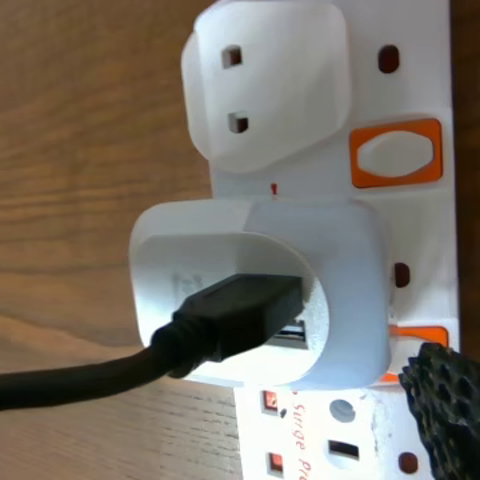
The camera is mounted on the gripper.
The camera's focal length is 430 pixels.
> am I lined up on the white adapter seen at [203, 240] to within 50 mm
yes
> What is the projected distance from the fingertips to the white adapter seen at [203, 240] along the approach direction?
It's 22 mm.
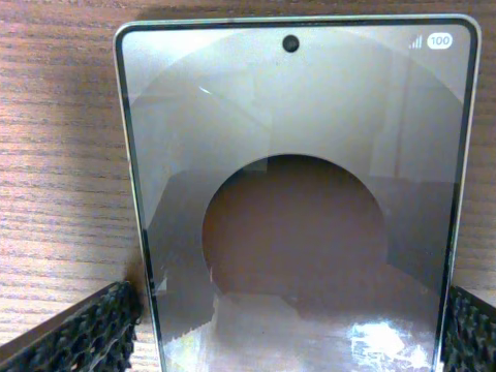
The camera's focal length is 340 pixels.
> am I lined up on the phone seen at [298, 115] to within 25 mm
no
